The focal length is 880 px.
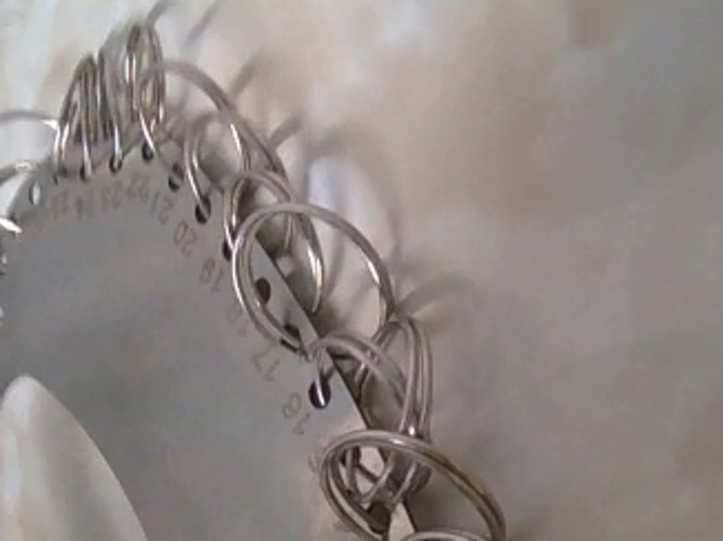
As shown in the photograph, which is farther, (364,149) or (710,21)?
(364,149)

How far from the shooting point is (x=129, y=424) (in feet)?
0.56

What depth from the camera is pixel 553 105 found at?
0.304 ft

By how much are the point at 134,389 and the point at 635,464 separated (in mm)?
110

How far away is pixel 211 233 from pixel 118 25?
0.05 m

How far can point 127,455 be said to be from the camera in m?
0.17

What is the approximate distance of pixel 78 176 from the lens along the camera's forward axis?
0.597 feet

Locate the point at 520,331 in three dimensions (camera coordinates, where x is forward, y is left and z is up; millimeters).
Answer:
(97, -18, -7)

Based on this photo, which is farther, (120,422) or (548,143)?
(120,422)

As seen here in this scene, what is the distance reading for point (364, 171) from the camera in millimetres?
117

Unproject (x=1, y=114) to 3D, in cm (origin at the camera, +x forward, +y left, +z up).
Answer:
(22.3, 8.7, 3.7)

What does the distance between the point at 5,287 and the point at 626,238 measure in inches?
6.92

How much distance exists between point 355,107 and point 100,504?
117 mm

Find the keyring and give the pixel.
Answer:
(229, 437)

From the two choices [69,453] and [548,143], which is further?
[69,453]

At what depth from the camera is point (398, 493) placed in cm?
11.1

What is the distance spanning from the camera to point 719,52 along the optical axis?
7.8 centimetres

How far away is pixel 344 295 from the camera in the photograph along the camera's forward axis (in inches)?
4.75
